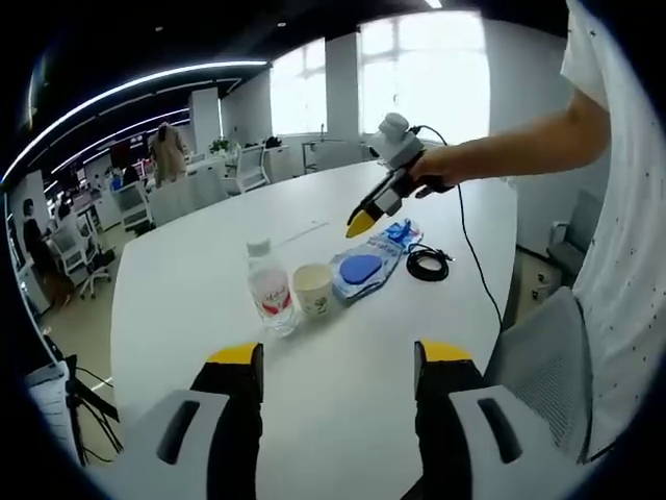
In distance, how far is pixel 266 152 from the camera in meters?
3.022

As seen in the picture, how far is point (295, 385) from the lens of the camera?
0.878 feet

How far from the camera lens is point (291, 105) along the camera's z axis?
3518mm

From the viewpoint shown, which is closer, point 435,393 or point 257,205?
point 435,393

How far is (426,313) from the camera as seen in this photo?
0.380m

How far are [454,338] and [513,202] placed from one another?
1.107m

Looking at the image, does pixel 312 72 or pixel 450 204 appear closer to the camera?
pixel 450 204

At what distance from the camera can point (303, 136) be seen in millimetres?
3578

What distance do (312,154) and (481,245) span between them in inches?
123.95

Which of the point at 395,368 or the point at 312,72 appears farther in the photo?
the point at 312,72

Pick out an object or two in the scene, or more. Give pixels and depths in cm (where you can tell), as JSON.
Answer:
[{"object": "coiled black cable", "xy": [427, 264]}, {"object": "clear water bottle", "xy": [271, 297]}, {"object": "blue-and-white packet", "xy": [367, 266], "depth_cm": 49.3}, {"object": "white paper cup", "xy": [312, 289], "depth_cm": 33.8}, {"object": "white table", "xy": [209, 261], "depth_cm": 53.6}]

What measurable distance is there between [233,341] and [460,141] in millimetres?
2625

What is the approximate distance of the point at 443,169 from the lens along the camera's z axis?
0.280 metres

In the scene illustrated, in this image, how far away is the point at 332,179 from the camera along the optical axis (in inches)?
47.15

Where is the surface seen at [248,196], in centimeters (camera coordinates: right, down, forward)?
(-46.2, -25.8, 102.3)

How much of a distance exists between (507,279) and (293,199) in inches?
33.49

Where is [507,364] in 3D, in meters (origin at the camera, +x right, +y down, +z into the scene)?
(0.261, 0.182, 0.228)

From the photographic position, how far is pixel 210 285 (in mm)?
454
